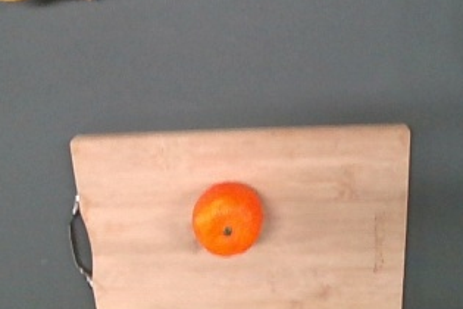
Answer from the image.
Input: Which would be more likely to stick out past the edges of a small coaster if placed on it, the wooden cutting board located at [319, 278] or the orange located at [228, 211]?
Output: the wooden cutting board
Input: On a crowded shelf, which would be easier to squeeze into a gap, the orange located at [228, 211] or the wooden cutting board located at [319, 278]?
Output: the orange
